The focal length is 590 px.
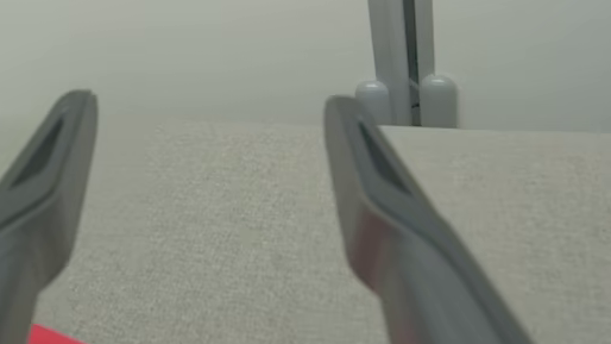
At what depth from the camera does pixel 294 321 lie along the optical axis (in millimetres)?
260

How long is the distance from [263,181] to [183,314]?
0.104 meters

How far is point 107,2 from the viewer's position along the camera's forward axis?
0.678 metres

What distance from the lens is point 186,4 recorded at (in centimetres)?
64.9

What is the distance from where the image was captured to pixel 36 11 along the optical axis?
716mm

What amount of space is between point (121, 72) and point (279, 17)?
0.810 ft

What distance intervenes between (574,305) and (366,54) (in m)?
0.423

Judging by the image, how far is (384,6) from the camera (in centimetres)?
60.1

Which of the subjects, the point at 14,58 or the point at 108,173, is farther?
the point at 14,58

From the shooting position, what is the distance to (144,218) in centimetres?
32.9

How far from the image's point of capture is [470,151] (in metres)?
0.360

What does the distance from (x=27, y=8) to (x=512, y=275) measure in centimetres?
69.3

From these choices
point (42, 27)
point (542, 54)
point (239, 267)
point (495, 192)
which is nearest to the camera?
point (239, 267)

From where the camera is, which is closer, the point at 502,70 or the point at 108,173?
the point at 108,173

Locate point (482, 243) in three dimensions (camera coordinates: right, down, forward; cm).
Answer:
(8.0, 3.1, 28.9)

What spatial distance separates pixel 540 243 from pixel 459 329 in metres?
0.233

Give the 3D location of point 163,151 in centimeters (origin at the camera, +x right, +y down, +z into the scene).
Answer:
(-9.9, -1.4, 39.5)

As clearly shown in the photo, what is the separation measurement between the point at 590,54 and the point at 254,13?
1.111 ft

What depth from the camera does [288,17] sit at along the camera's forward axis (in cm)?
62.9

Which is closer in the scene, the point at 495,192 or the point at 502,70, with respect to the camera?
the point at 495,192

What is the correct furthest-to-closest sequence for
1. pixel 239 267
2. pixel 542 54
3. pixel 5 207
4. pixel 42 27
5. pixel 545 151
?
pixel 42 27, pixel 542 54, pixel 545 151, pixel 239 267, pixel 5 207

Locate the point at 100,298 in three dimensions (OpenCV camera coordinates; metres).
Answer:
(-0.100, 0.061, 0.281)

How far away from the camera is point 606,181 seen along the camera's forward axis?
322 mm
